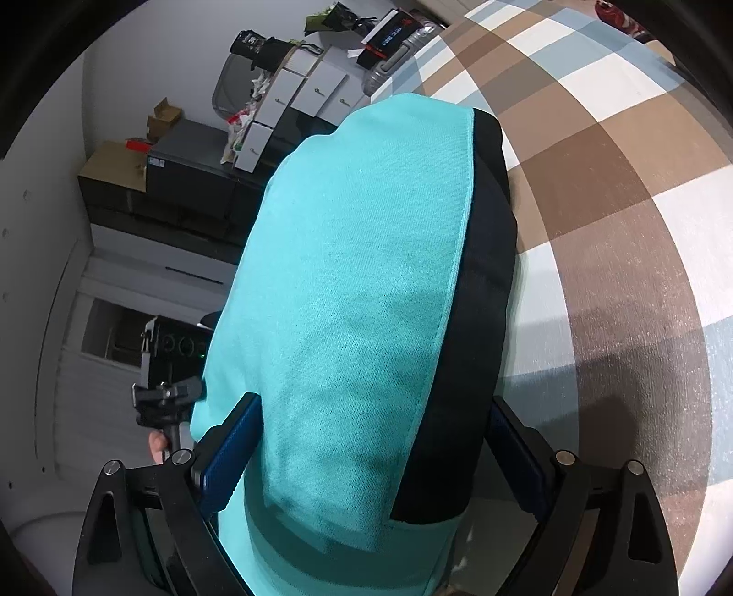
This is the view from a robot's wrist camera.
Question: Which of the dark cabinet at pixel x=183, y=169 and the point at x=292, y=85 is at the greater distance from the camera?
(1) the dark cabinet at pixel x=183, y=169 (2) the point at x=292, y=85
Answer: 1

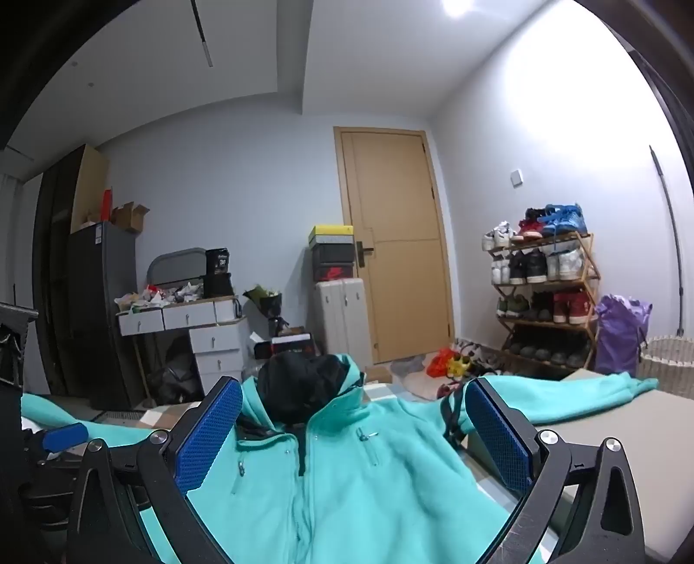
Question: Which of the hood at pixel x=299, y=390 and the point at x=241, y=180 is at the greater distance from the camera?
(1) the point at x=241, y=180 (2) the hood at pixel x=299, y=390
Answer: 1

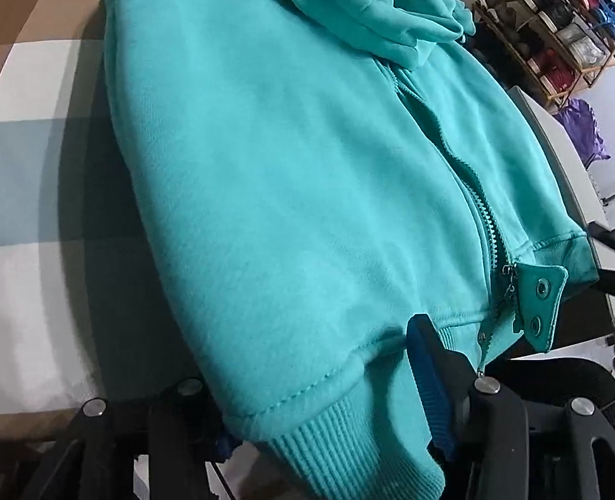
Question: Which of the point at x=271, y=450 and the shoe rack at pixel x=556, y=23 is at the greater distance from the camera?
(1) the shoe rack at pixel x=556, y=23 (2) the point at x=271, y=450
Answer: 1

